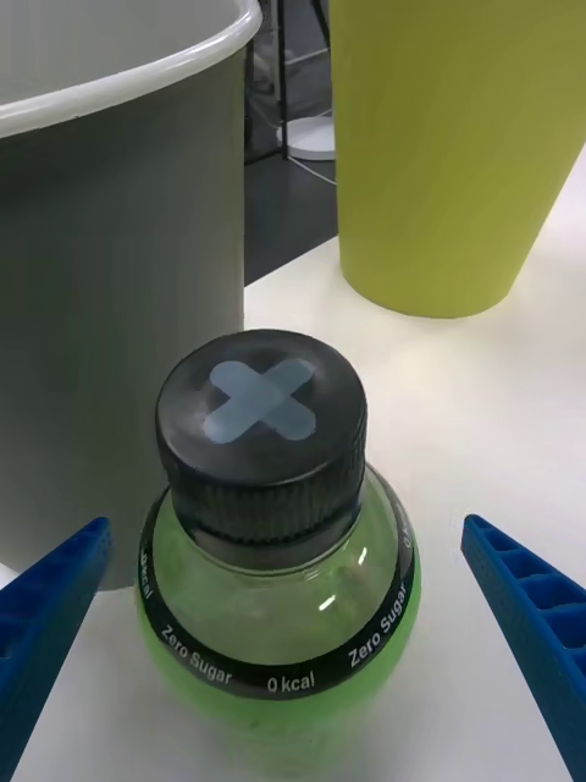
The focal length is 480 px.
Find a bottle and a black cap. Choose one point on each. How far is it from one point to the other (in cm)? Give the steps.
Bottle: at (271, 571), depth ≈ 7.5 cm
Black cap: at (271, 441), depth ≈ 6.3 cm
Offset in the image plane ≈ 2.2 cm
Depth offset = 7.5 − 6.3 = 1.2 cm
Distance = √(offset in the image plane² + depth offset²) = √(2.2² + 1.2²) = 2.5 cm
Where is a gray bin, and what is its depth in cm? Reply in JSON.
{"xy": [121, 161], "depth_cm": 10.4}
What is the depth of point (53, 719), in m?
0.217
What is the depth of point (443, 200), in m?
0.317
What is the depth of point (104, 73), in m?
0.221
